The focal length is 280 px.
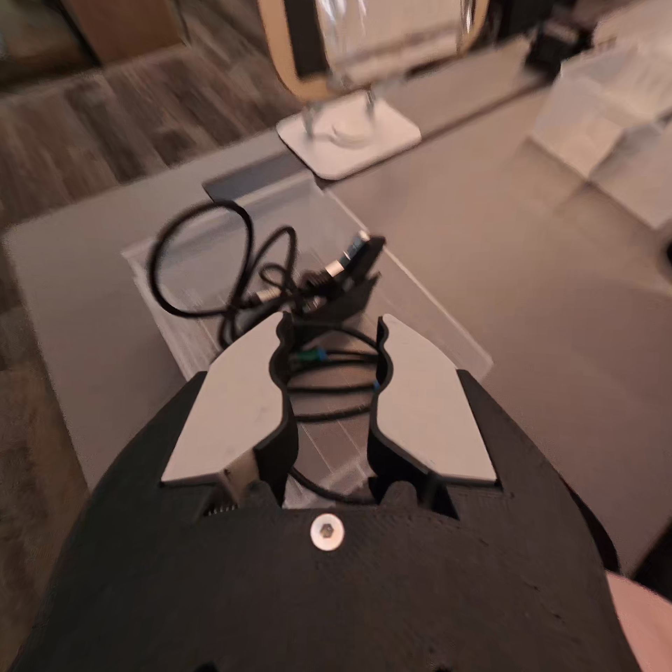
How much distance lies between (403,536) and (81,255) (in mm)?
510

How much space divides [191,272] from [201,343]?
10.7 cm

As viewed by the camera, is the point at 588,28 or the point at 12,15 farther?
the point at 12,15

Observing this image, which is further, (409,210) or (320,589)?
(409,210)

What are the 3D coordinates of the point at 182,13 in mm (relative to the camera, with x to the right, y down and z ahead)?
(-1211, -2547, 2224)

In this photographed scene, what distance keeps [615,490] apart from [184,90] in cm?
259.9

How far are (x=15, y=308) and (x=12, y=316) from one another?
0.114ft

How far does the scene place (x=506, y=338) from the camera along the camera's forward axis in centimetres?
35.8

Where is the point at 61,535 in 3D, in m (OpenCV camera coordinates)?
(-0.823, 0.598, 0.846)

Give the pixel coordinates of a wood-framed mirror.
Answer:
(286, 47)

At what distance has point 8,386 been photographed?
3.342 feet

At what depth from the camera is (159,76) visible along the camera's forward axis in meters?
1.844

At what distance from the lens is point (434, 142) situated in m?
0.515

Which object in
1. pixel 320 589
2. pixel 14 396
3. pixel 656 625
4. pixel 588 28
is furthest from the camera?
pixel 14 396

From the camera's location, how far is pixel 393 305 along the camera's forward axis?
1.073 feet

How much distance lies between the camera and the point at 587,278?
0.400 metres

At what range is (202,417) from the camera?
0.251ft

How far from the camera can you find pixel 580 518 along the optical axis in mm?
56
